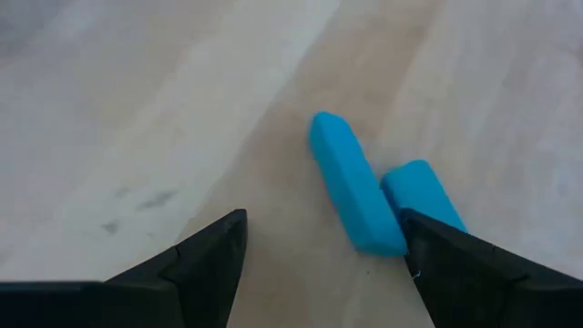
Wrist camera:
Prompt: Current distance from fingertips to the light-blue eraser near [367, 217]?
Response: The fingertips are 1.8 centimeters from the light-blue eraser near [367, 217].

